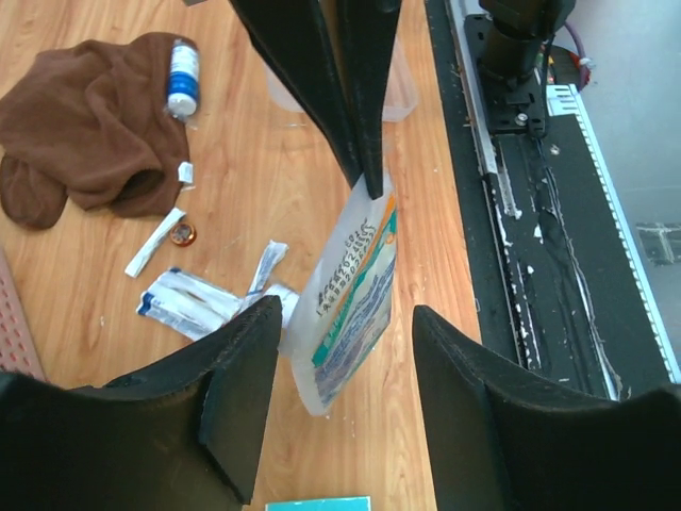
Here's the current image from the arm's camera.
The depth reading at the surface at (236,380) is 3.8 inches.
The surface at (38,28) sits 22.5 inches from the camera.
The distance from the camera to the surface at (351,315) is 6.6 inches.
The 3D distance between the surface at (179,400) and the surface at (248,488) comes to 2.4 inches.
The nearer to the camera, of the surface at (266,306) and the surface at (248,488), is the surface at (248,488).
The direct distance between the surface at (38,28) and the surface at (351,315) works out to 26.8 inches.
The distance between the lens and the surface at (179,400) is 2.5 inches.
